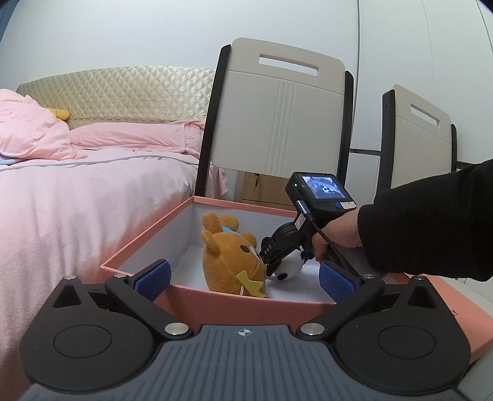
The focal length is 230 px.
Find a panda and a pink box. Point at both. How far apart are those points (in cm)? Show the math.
Panda: at (288, 268), depth ≈ 37.0 cm
Pink box: at (234, 304), depth ≈ 14.7 cm
Gap in the image plane ≈ 8.7 cm
Depth gap = 37.0 - 14.7 = 22.3 cm
Straight-line distance = sqrt(gap in the image plane^2 + depth gap^2) = sqrt(8.7^2 + 22.3^2) = 23.9 cm
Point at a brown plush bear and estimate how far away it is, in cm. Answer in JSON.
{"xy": [231, 256], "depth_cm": 28.1}
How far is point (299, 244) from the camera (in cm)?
32.5
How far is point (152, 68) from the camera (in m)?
1.088
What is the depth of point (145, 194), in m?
0.301
